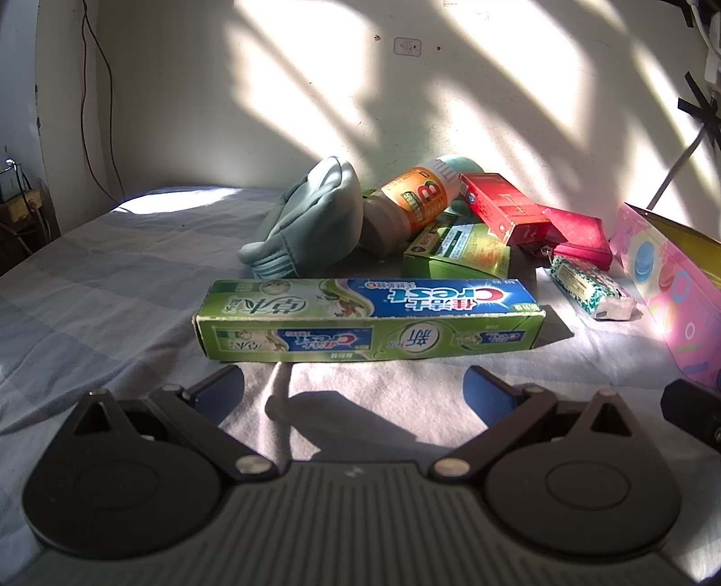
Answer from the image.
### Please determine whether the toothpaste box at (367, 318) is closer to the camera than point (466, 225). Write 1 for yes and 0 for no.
1

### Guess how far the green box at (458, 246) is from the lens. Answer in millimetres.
256 mm

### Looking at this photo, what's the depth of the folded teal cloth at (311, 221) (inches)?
7.8 in

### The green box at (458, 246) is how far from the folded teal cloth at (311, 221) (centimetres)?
12.3 cm

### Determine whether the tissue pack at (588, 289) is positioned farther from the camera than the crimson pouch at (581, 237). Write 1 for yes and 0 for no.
0

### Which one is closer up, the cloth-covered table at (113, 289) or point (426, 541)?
point (426, 541)

